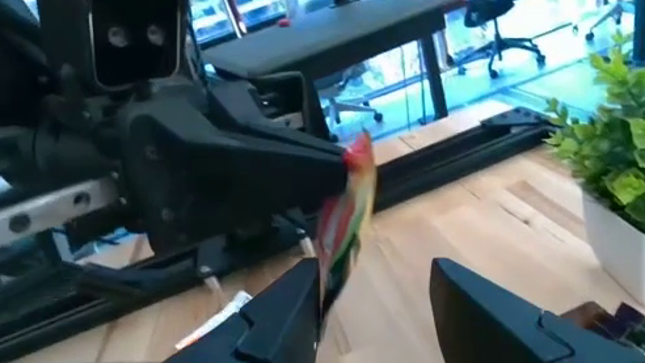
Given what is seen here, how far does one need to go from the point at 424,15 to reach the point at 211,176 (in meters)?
0.819

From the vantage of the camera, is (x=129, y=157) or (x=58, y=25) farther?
(x=58, y=25)

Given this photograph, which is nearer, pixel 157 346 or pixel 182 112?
pixel 182 112

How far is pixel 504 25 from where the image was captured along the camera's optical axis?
3.327m

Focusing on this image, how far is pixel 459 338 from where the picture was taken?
0.084 meters

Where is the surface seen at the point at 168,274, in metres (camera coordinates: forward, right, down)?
(0.469, -0.169, 0.103)

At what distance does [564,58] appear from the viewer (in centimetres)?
301.8

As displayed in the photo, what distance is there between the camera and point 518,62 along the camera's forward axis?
3223 millimetres

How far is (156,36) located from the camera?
7.61 inches

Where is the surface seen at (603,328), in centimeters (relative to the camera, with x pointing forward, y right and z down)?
(19.9, 13.9, 7.2)

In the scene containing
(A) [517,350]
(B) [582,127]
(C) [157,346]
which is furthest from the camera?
(C) [157,346]

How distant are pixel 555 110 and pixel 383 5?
852mm

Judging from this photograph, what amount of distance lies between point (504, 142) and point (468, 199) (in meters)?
0.103

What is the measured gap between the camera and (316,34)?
37.18 inches

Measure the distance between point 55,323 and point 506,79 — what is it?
3.131 metres

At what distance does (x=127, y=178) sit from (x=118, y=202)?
1.3 centimetres

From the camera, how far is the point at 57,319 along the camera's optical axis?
46.4 centimetres

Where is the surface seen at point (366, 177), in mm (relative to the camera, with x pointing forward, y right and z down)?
(137, 14, -1)

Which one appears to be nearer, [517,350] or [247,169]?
[517,350]

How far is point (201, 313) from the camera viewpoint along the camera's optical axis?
423 mm

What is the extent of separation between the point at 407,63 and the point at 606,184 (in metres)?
3.012

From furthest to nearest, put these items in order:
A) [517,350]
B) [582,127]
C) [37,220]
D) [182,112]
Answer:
[582,127]
[182,112]
[37,220]
[517,350]

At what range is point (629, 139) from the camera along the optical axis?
9.00 inches
